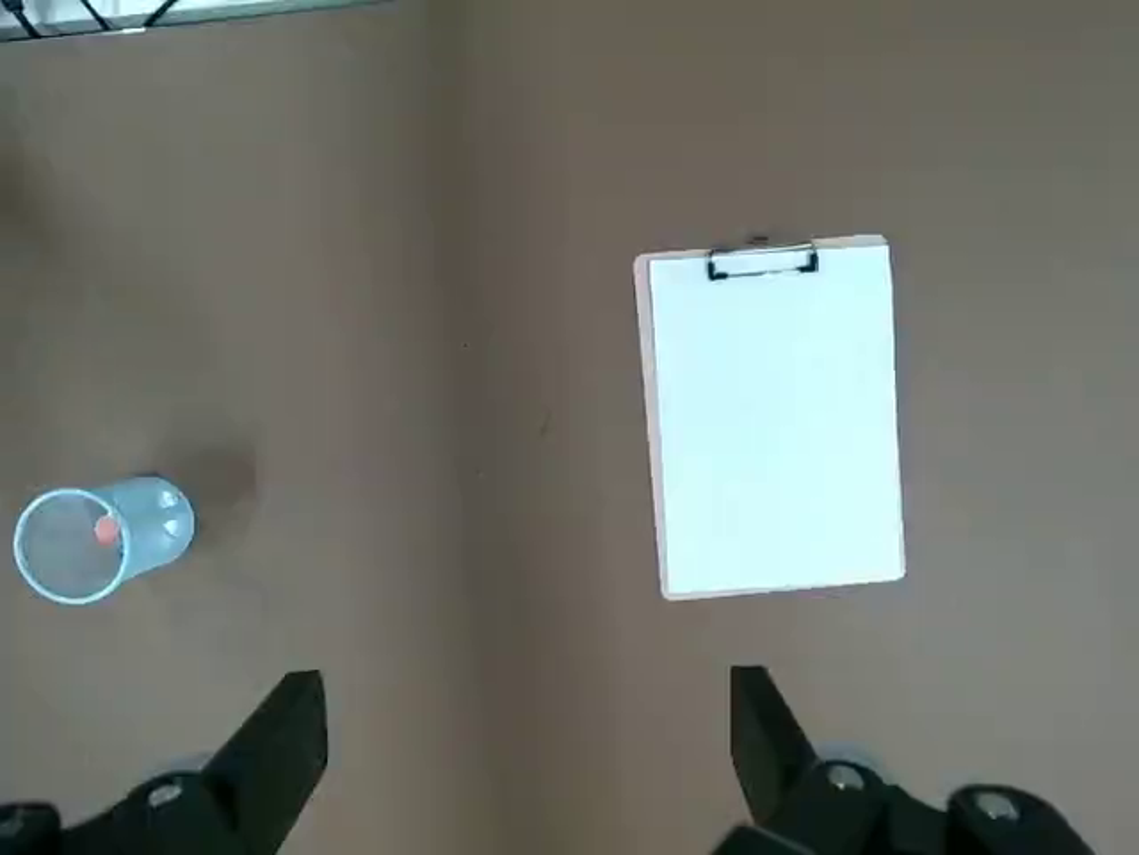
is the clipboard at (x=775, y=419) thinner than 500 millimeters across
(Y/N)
Y
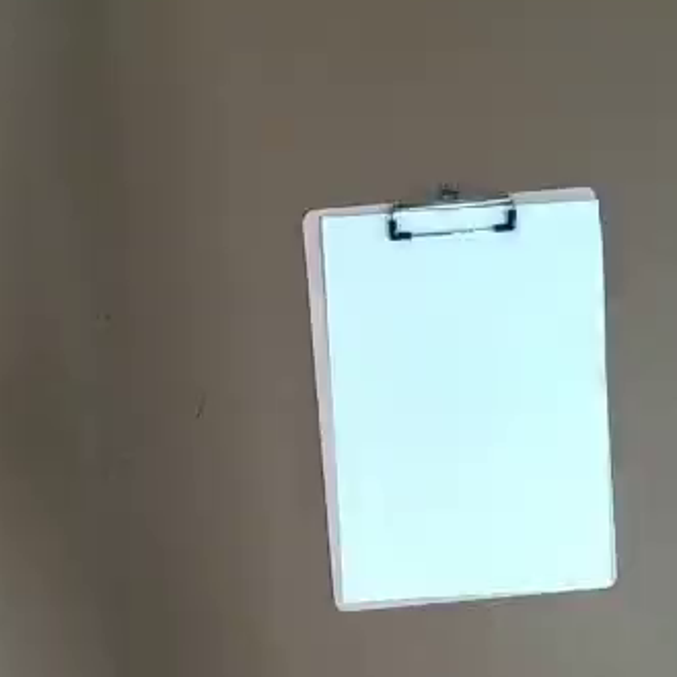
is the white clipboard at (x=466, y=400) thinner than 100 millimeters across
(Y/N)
N
